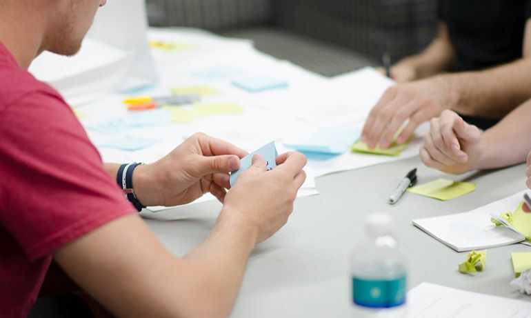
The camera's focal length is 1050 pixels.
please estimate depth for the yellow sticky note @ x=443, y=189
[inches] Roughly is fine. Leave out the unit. 58
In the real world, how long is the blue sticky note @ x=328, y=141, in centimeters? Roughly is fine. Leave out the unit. 12
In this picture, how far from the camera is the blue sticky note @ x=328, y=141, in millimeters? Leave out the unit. 1652
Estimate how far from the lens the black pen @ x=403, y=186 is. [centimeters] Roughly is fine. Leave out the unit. 148
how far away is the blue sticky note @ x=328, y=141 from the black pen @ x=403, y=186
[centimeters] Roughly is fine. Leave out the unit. 21
